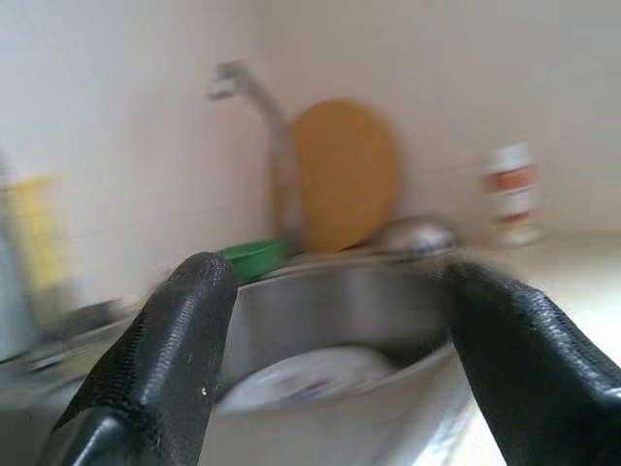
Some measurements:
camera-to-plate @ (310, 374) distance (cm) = 54.8
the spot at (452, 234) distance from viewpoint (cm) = 55.3
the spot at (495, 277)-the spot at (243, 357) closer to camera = spot at (495, 277)
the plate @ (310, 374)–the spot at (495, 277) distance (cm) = 50.2
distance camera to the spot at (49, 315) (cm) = 46.8
